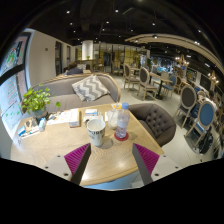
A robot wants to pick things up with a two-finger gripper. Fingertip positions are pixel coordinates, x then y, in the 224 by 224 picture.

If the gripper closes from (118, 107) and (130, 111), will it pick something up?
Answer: Yes

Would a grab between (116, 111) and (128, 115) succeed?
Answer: No

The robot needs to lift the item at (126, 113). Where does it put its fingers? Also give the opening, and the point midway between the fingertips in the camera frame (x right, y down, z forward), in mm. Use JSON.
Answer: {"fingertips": [[118, 108], [130, 110]], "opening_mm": 61, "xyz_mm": [58, -10, 414]}

